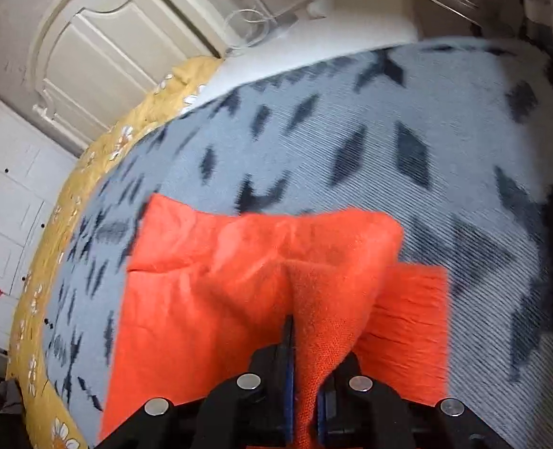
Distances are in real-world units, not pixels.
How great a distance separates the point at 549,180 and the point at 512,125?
5.7 centimetres

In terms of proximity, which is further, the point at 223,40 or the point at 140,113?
the point at 140,113

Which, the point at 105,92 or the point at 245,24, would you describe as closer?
the point at 245,24

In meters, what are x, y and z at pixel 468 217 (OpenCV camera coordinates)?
(0.119, -0.007, 0.156)

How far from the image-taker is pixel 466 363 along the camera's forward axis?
0.12 metres

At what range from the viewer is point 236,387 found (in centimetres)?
7.0

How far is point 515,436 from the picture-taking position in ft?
0.26

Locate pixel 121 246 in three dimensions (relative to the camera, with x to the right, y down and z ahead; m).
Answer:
(-0.241, 0.028, 0.410)

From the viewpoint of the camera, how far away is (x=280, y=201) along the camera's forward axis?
25.7 cm

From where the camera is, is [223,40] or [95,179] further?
[95,179]

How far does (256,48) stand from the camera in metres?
0.64

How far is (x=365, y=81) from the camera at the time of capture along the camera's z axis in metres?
0.29

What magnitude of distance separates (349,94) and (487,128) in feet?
0.50

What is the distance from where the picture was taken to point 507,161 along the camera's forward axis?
0.16 meters

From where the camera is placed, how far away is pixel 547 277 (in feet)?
0.36

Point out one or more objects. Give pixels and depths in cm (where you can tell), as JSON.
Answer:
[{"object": "yellow flowered quilt", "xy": [43, 269]}, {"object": "cream headboard", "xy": [87, 33]}, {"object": "cover", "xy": [397, 127], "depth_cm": 22.8}, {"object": "pants", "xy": [216, 298], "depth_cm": 18.1}]

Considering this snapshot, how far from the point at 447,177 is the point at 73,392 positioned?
1.825 ft

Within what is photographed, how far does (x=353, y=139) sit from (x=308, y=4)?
1.940 feet
